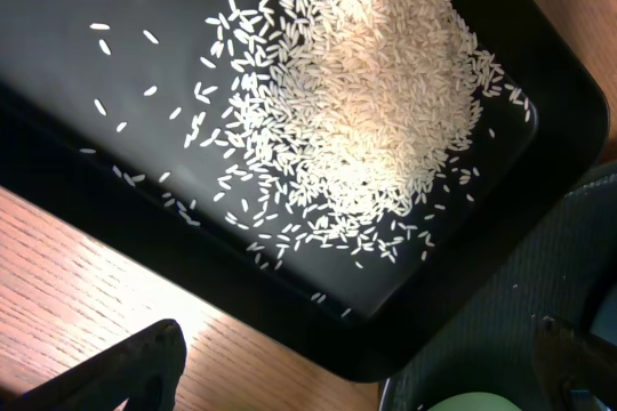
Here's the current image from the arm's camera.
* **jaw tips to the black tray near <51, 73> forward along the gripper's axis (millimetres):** 95
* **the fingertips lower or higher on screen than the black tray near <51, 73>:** lower
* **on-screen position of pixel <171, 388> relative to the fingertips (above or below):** below
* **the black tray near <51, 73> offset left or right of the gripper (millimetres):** 132 to the left
